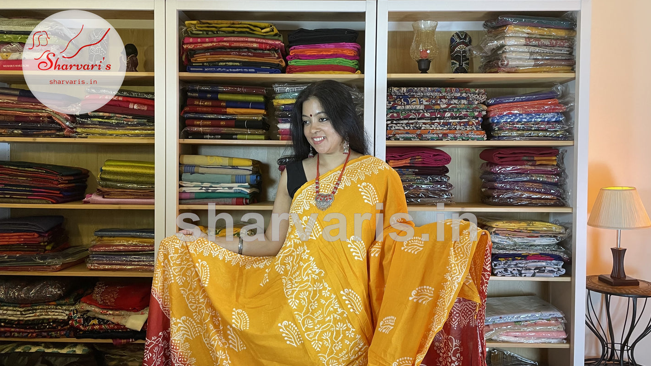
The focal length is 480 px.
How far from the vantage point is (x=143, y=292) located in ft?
8.50

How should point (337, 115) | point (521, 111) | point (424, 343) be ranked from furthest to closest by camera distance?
point (521, 111), point (337, 115), point (424, 343)

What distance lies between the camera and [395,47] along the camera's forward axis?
9.29 ft

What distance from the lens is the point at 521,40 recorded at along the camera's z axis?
2.40 m

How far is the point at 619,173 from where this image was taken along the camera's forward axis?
9.08ft

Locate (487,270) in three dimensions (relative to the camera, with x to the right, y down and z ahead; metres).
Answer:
(0.56, 0.30, 1.65)

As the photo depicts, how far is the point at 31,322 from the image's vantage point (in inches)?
100

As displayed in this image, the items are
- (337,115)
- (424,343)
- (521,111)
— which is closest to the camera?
(424,343)

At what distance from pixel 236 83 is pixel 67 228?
1.37 metres

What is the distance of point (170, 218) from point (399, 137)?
4.09ft

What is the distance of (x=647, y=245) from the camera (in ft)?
9.07

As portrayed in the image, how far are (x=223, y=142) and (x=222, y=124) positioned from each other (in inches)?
4.9

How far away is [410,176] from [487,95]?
73cm

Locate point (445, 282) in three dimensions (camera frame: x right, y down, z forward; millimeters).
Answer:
(388, 322, 1547)

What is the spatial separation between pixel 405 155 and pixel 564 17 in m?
1.07

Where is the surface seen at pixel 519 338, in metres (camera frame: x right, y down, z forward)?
(1.03, 0.82, 2.54)

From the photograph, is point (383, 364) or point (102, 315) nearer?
point (383, 364)

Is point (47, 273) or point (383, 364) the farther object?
point (47, 273)

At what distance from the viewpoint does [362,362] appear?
1673 mm

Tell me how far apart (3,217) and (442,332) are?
8.47 feet

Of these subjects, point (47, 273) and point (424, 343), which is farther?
point (47, 273)

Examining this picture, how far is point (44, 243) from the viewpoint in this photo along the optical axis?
8.51 ft

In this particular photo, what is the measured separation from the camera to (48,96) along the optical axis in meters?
2.54
